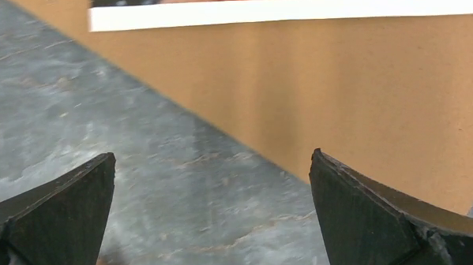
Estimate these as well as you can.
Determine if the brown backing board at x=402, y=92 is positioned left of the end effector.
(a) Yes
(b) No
(b) No
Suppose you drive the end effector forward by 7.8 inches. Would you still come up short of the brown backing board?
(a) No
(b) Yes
(a) No
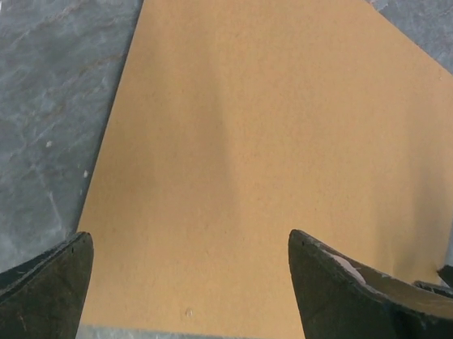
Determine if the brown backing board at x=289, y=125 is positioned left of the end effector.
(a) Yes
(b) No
(b) No
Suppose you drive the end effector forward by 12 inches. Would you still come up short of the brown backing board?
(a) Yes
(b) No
(b) No
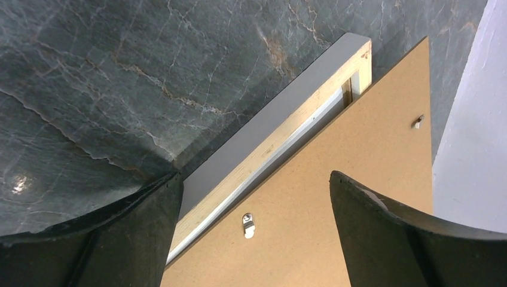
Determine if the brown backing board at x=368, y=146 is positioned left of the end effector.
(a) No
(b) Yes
(a) No
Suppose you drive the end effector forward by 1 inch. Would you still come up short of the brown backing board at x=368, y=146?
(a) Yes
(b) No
(a) Yes
